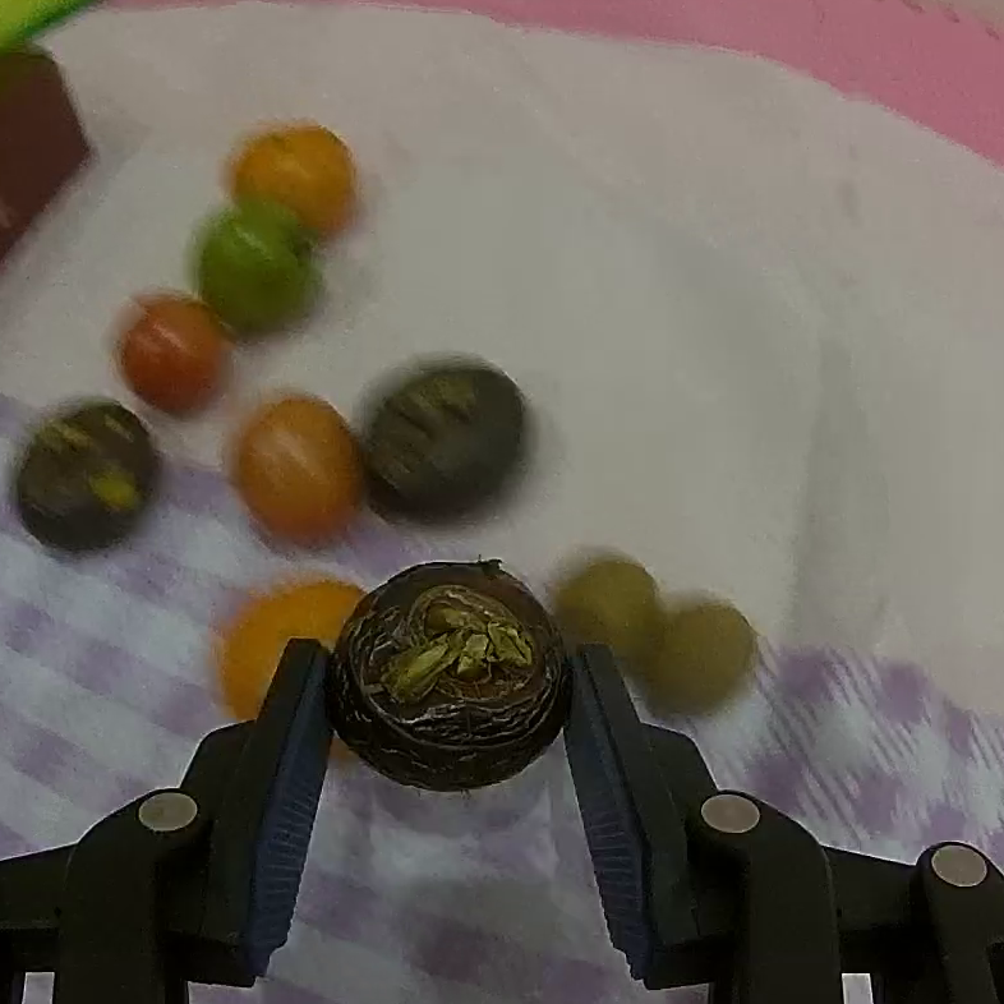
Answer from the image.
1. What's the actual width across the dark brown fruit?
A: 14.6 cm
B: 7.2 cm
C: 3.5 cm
C
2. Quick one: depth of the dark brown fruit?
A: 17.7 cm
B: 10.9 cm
B
